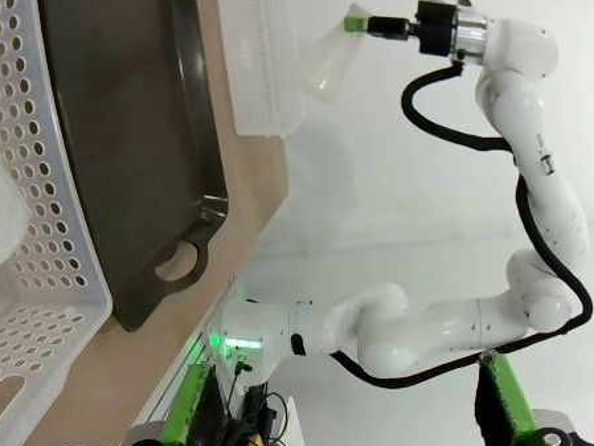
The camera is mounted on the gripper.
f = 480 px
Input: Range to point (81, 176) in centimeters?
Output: 35.9
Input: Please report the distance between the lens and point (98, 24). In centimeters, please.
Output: 38.0
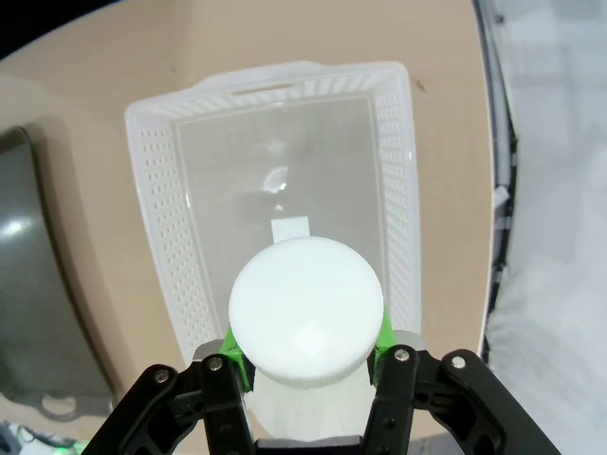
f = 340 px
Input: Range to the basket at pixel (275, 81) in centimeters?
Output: 22.9
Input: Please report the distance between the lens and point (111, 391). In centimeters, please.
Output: 35.6
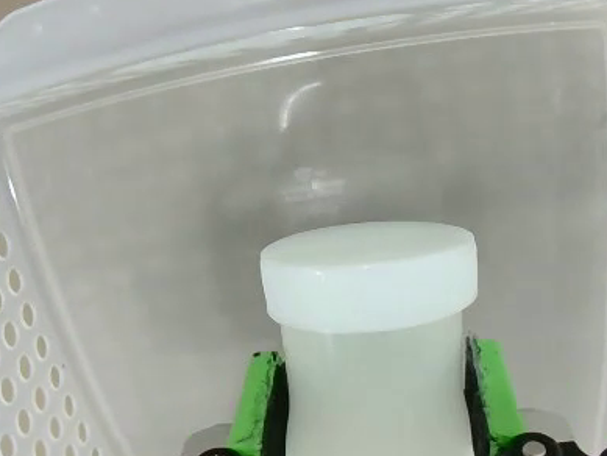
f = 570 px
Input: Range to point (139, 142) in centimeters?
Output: 15.7
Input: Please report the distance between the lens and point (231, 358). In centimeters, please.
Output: 18.2
